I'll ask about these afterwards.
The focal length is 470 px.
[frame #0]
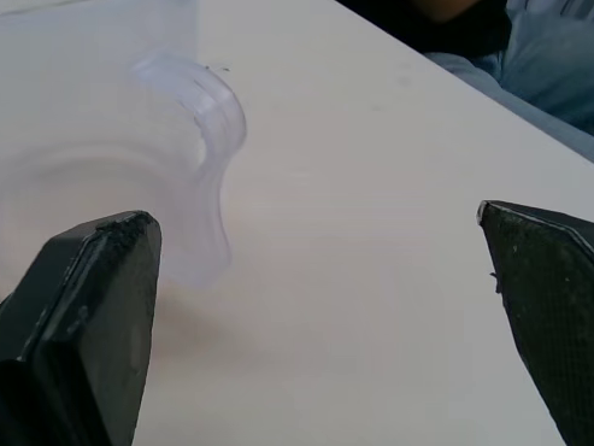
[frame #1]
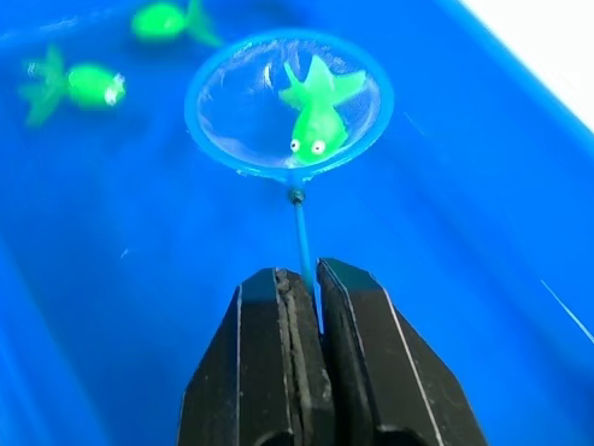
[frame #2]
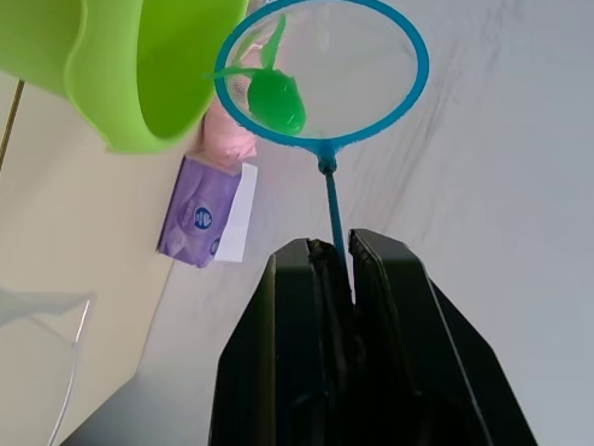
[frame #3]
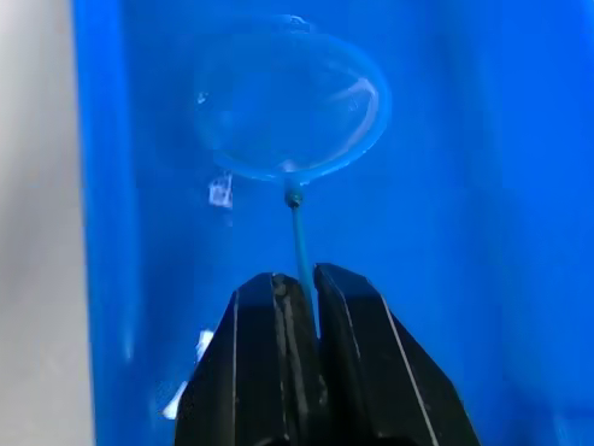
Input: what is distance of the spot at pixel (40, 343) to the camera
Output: It's roughly 13.8 centimetres from the lens.
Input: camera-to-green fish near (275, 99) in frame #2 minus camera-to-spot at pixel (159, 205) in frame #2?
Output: Looks like -32.1 centimetres.
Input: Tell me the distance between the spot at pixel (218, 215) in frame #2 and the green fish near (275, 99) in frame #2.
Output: Straight line: 35.8 centimetres.
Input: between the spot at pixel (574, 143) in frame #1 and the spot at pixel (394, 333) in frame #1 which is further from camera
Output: The spot at pixel (574, 143) in frame #1 is the farther one.
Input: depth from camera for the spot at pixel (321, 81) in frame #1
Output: About 17.5 centimetres.
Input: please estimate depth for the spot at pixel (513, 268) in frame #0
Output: Maybe 8.9 centimetres.
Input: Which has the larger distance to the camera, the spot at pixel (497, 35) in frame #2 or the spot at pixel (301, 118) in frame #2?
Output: Farther: the spot at pixel (497, 35) in frame #2
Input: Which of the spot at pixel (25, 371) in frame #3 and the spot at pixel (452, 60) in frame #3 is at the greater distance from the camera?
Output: Probably the spot at pixel (452, 60) in frame #3.
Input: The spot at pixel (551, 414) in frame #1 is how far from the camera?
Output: It's roughly 17.5 centimetres from the lens.
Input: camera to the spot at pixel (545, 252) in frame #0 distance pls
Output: Roughly 7.9 centimetres from the viewpoint.
